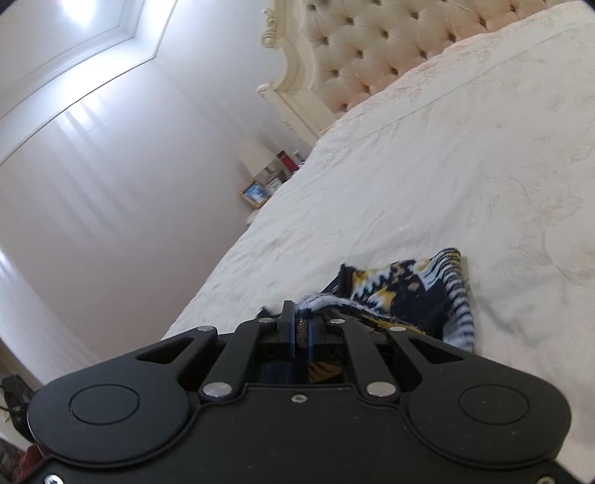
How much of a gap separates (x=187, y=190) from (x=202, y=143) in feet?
1.124

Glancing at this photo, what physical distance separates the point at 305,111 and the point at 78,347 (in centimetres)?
174.9

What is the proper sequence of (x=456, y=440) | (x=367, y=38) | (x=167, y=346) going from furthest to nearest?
(x=367, y=38) > (x=167, y=346) > (x=456, y=440)

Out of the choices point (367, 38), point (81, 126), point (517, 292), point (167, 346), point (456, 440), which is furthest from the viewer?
point (81, 126)

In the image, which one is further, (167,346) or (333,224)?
(333,224)

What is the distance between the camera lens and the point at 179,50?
1405 mm

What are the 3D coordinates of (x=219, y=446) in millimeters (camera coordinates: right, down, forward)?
(-15, 36, 40)

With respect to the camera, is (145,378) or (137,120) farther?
(137,120)

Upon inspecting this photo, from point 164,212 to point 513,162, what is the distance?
159.5 cm

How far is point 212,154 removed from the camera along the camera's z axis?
5.380 feet

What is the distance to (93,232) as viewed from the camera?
1193 mm

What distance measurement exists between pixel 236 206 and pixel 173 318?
78.2 cm

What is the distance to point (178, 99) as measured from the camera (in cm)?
153.6

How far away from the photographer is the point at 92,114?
1204 millimetres

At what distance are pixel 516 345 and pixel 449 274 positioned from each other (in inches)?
3.84

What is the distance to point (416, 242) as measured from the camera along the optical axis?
1.073ft

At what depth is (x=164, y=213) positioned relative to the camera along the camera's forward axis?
4.745 feet

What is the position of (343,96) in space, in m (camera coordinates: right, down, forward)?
(0.183, -0.691, 1.108)

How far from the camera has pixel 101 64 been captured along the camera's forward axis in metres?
1.192

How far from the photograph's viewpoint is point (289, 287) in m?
0.482

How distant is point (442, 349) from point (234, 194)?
5.683 ft

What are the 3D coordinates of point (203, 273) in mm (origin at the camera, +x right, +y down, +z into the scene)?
(-569, 140, 1527)
